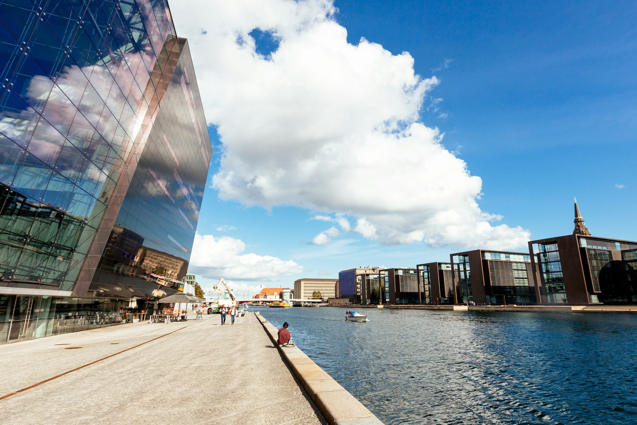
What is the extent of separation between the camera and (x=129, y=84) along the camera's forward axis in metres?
30.4

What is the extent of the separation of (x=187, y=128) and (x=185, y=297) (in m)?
24.3

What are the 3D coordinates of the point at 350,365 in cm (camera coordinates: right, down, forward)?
(196, 904, 2071)

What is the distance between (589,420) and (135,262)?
43.4 metres

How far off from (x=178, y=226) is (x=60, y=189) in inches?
1408

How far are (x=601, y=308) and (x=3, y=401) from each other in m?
100

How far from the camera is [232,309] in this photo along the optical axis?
57573 millimetres

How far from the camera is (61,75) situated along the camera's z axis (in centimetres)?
2143

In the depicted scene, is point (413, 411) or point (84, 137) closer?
point (413, 411)

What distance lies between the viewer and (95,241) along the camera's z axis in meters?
31.9

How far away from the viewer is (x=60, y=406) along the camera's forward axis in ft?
28.9

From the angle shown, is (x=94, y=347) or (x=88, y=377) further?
(x=94, y=347)

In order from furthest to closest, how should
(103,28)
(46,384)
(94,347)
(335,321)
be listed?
(335,321), (103,28), (94,347), (46,384)

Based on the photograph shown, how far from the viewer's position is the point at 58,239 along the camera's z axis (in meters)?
26.3

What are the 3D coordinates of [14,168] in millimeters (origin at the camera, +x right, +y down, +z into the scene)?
(-16718, -2444, 19862)

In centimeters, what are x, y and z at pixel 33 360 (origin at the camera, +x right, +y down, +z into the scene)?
(-1269, 663, 1618)

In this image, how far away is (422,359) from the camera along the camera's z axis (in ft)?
73.8

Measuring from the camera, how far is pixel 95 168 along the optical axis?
28728 millimetres

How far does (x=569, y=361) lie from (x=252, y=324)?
33101 millimetres

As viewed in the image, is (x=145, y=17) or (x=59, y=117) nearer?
(x=59, y=117)

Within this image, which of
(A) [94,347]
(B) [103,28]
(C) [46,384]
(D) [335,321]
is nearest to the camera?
(C) [46,384]

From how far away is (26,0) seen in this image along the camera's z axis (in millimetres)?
17486

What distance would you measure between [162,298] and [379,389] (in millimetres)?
38570
